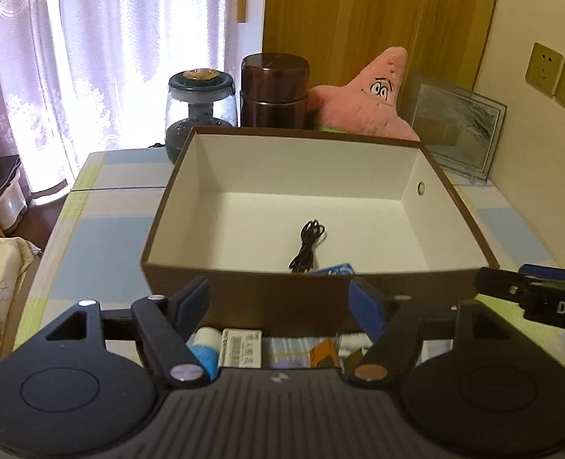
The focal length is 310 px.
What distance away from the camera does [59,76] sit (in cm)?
103.6

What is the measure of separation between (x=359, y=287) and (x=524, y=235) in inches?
22.10

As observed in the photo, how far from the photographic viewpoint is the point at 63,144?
124.9 centimetres

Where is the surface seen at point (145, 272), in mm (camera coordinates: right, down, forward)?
(-114, 37, 243)

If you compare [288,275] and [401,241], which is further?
[401,241]

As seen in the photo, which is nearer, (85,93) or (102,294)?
(102,294)

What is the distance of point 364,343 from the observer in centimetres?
31.3

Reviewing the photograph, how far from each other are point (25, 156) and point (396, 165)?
5.906 feet

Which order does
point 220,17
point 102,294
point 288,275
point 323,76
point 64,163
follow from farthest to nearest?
point 64,163 > point 220,17 > point 323,76 > point 102,294 > point 288,275

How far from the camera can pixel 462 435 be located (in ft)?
0.132

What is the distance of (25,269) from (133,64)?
97.1 cm

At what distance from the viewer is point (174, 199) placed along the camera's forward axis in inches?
13.32

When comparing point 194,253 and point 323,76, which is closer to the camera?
point 194,253

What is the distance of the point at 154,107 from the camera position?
4.285ft

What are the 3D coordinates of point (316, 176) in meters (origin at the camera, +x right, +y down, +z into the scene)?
(0.052, -0.081, 0.474)

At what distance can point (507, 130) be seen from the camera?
52.2cm

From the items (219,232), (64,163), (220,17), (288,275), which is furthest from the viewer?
(64,163)

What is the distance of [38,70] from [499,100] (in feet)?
5.675

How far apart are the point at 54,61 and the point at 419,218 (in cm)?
152.9

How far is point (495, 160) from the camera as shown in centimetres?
57.3

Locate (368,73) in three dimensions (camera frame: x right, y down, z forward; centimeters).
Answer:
(15.6, -27.8, 50.1)

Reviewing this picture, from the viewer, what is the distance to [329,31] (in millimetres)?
471

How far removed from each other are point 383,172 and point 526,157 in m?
0.342
